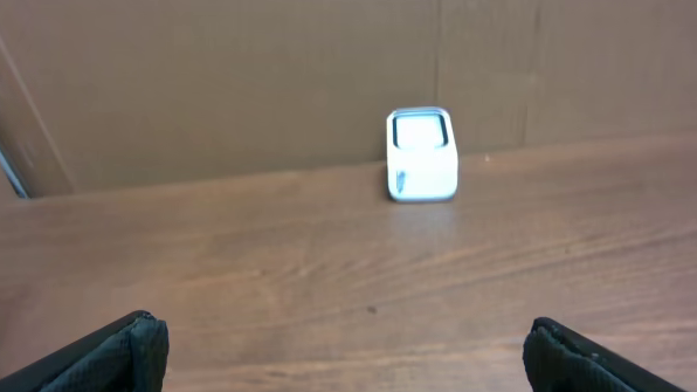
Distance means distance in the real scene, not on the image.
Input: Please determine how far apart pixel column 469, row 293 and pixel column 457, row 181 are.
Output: 22.2 centimetres
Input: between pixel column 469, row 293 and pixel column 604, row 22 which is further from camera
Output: pixel column 604, row 22
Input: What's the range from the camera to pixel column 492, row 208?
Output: 47.3 centimetres
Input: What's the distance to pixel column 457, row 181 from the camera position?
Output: 54.2 centimetres
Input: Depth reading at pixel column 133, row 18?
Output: 54.1 centimetres
